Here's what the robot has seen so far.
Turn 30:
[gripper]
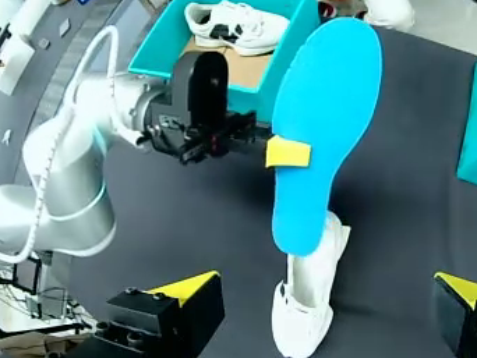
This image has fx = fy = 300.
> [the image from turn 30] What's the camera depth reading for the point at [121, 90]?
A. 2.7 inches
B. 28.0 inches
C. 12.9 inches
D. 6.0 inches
C. 12.9 inches
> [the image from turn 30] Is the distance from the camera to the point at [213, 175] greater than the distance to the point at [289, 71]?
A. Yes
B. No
A. Yes
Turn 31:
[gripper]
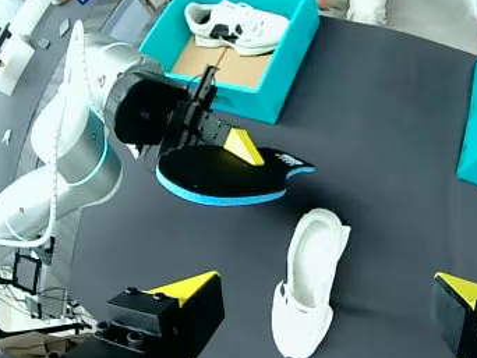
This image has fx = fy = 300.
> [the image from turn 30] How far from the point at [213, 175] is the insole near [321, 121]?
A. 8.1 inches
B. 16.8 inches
B. 16.8 inches
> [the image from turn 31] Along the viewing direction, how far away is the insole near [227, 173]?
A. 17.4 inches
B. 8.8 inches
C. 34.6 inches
B. 8.8 inches
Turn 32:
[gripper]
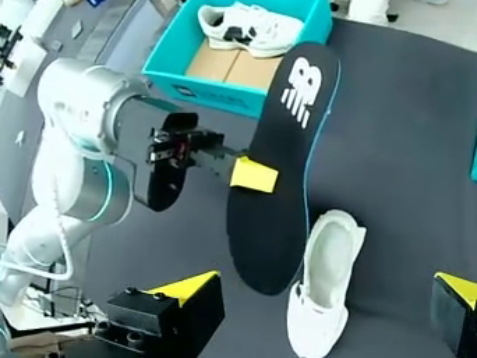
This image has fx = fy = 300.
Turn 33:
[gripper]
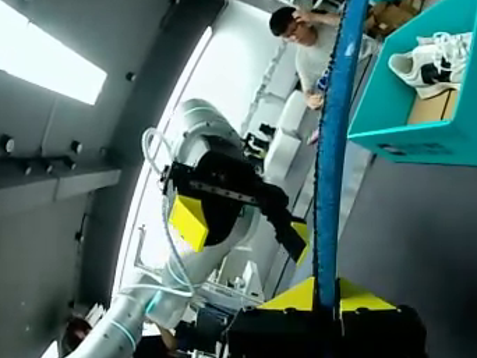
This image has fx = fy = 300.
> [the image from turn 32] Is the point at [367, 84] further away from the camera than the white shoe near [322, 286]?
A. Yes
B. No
A. Yes
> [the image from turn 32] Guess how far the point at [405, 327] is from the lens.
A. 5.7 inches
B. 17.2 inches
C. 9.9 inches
B. 17.2 inches
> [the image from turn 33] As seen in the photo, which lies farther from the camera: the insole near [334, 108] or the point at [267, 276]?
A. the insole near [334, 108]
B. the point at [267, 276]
B. the point at [267, 276]
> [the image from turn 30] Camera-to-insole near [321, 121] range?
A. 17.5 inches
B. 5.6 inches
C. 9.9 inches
C. 9.9 inches
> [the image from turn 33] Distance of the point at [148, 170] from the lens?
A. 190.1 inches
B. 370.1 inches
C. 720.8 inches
A. 190.1 inches
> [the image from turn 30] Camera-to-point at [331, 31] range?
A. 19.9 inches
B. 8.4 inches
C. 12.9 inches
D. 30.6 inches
B. 8.4 inches
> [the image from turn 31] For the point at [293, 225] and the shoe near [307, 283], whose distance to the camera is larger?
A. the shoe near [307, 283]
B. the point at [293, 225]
B. the point at [293, 225]
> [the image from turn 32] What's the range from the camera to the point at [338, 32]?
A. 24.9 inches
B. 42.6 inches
A. 24.9 inches
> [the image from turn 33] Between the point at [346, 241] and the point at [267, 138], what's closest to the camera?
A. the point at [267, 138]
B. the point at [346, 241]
B. the point at [346, 241]
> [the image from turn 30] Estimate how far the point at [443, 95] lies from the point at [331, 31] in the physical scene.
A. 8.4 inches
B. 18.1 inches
B. 18.1 inches
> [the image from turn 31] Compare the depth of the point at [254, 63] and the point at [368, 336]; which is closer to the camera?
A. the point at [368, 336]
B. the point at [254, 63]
A. the point at [368, 336]
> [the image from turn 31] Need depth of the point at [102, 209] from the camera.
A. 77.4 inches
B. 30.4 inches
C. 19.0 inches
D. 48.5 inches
B. 30.4 inches
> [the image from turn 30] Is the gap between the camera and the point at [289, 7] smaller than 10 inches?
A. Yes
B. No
B. No
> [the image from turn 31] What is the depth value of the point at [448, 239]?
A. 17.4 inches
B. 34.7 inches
A. 17.4 inches
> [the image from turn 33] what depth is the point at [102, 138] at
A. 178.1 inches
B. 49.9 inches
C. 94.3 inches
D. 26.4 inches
A. 178.1 inches
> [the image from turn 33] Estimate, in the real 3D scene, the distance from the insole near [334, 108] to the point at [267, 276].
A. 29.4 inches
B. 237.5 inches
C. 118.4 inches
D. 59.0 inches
D. 59.0 inches
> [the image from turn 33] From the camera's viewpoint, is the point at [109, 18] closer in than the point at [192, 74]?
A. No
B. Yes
B. Yes
